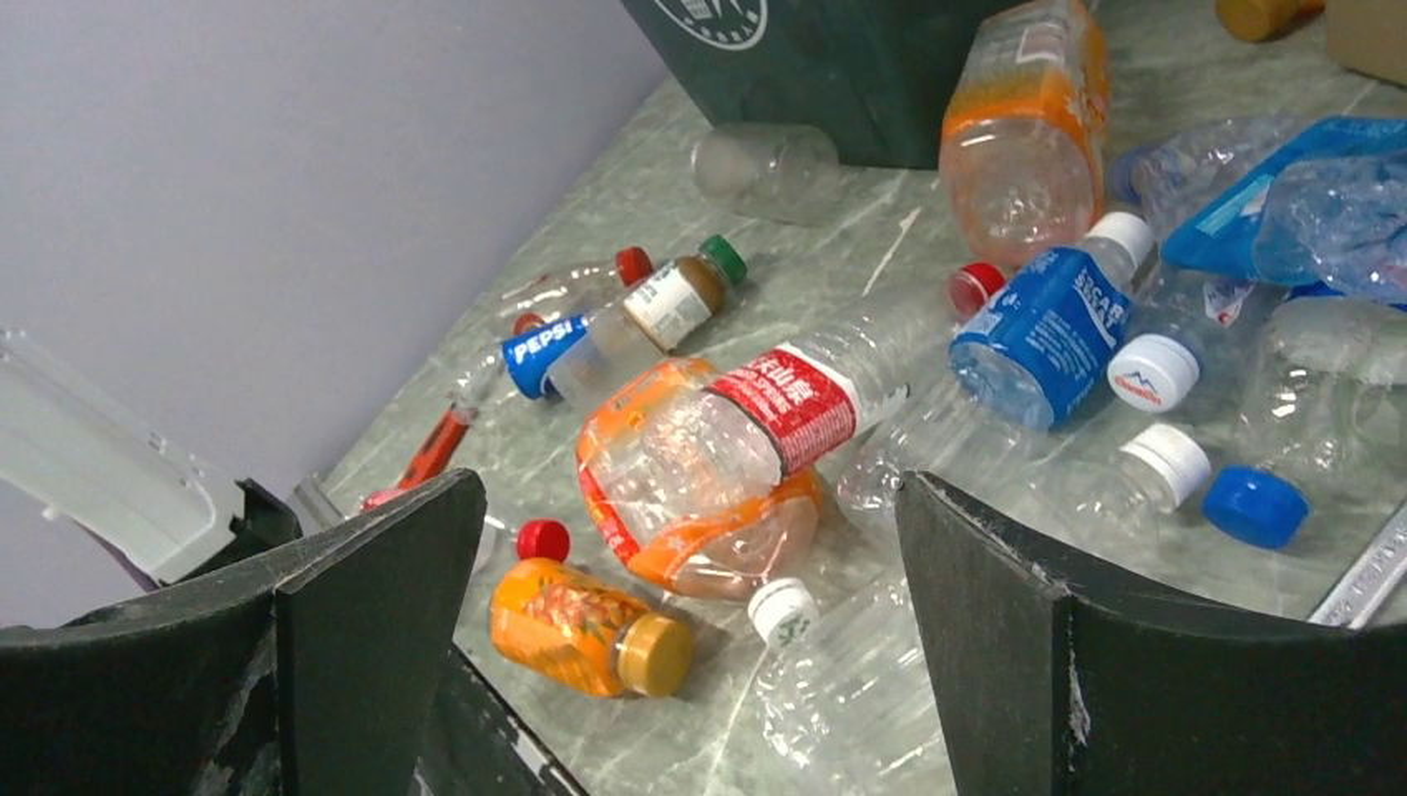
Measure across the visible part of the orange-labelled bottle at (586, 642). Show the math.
Real size: about 5.7 cm
Endpoints: (567, 684), (612, 587)
Size in the image = sqrt((612 - 567)^2 + (684 - 587)^2) = 107 px
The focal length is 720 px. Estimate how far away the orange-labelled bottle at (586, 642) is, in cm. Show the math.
Distance from the camera = focal length * real size / size in the image = 720 * 5.7 / 107 = 38.4 cm
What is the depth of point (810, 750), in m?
0.329
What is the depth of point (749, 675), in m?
0.370
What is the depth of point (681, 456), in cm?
41.1
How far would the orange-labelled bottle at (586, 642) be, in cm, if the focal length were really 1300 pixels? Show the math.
Distance from the camera = focal length * real size / size in the image = 1300 * 5.7 / 107 = 69.3 cm
